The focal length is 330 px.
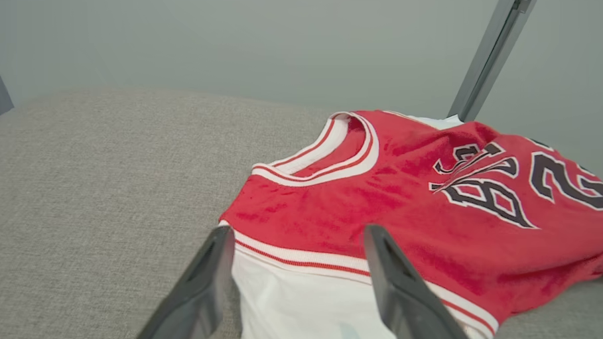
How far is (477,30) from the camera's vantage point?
24.06 inches

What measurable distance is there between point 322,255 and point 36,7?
73.5 cm

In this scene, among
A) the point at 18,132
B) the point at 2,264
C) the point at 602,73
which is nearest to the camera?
the point at 2,264

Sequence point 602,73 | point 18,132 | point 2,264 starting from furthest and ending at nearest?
1. point 602,73
2. point 18,132
3. point 2,264

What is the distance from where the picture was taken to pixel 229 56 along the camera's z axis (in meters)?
0.65

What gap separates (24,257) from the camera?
0.18 meters

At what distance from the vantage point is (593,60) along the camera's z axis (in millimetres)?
629

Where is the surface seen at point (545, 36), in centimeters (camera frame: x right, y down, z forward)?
(45.3, -24.7, 61.6)

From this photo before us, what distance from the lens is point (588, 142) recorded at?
722mm

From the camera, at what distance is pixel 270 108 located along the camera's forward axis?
1.244ft

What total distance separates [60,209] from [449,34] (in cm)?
64.9

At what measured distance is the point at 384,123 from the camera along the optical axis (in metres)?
0.33

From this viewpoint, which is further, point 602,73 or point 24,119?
point 602,73

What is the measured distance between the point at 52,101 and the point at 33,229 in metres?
0.21

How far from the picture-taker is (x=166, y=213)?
21.4 cm

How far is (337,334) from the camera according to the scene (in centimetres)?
14.3

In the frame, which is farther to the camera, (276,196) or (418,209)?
(276,196)

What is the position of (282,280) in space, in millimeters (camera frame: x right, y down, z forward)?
(-10, 61, 171)

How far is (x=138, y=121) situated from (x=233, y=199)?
0.500 feet

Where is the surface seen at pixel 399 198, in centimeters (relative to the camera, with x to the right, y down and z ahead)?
(7.1, 2.1, 23.4)

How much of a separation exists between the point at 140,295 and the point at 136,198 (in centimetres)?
8.0

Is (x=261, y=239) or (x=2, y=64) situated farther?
(x=2, y=64)

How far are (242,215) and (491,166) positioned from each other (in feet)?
0.60
